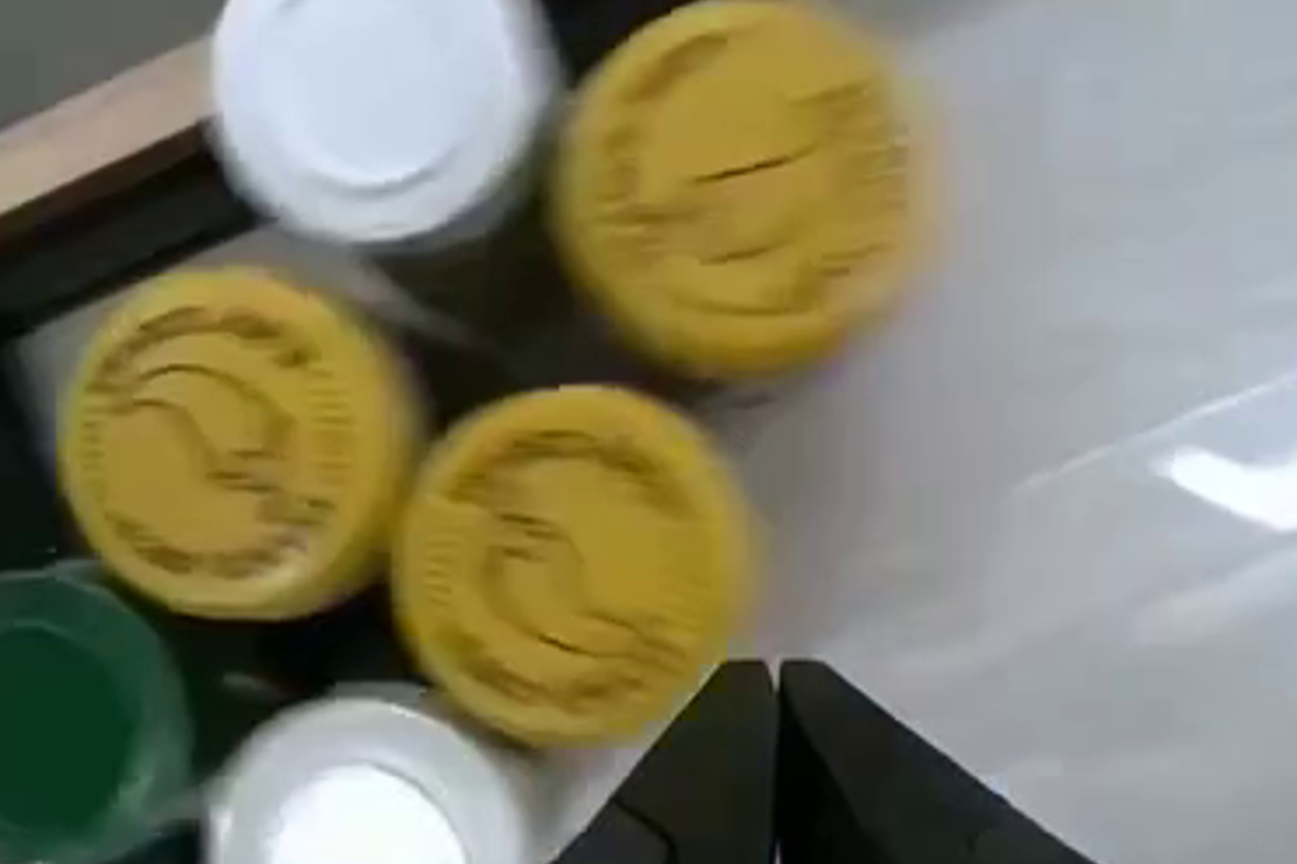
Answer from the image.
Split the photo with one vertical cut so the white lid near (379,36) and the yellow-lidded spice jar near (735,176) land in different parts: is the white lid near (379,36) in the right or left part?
left
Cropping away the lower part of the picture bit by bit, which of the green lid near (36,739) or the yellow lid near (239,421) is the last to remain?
the yellow lid
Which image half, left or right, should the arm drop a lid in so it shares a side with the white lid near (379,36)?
left
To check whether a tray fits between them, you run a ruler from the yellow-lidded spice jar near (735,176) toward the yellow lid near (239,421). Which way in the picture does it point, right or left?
left
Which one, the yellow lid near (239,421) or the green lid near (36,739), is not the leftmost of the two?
the yellow lid
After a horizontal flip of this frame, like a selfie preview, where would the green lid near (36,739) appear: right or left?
right
